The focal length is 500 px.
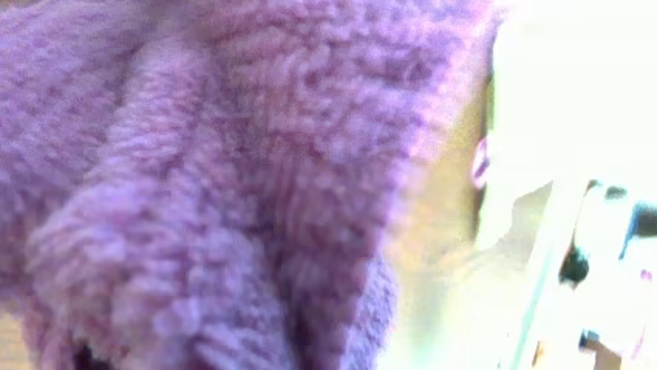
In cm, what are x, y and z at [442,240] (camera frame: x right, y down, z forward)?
(11.5, 5.6, 52.3)

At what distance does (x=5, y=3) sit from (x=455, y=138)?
1.327ft

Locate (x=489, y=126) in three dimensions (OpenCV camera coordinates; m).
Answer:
(0.166, -0.062, 0.540)

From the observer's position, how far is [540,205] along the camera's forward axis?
2.970 ft

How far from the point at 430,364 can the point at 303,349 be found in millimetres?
574

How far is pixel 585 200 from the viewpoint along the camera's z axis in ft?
4.228

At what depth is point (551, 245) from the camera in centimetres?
112.5

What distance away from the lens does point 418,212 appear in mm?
453

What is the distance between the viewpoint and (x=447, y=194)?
1.652 feet

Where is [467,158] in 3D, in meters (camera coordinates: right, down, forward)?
(0.140, -0.027, 0.526)

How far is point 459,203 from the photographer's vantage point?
542 mm

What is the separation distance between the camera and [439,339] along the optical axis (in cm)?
60.1

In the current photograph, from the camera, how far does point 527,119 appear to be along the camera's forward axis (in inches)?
21.99

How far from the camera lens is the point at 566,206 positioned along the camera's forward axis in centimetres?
115.3
